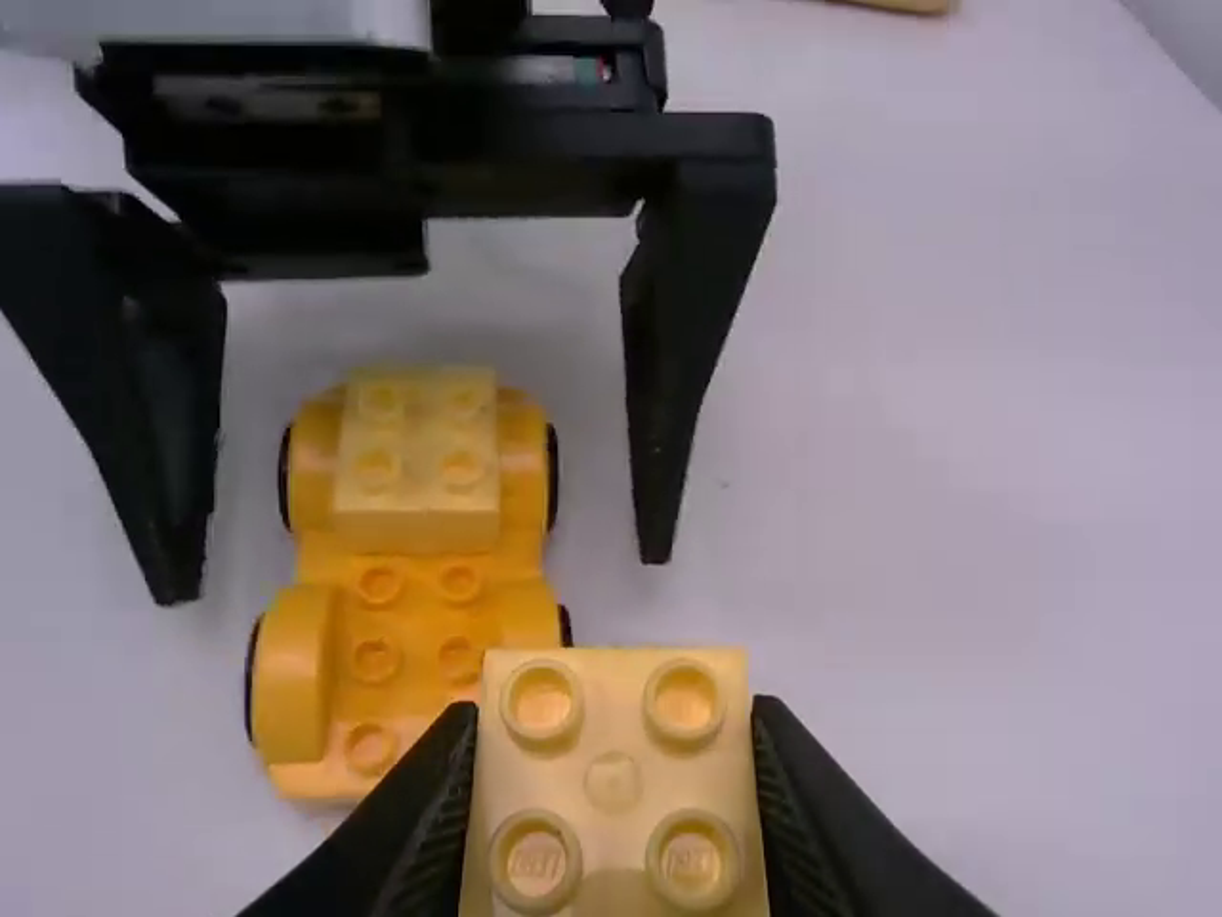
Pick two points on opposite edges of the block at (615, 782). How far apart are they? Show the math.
Actual size ≈ 3.1 cm
Edge pixels: (476, 782), (753, 782)
Size in pixels = 753 - 476 = 277 px
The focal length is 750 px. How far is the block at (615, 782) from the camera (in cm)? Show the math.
Depth = focal length × actual size / size in pixels = 750 × 3.1 / 277 = 8.4 cm
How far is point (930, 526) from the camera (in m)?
0.213
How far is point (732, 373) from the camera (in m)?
0.235
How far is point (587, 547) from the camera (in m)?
0.193
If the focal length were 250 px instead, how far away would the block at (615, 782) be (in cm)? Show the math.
Depth = focal length × actual size / size in pixels = 250 × 3.1 / 277 = 2.8 cm
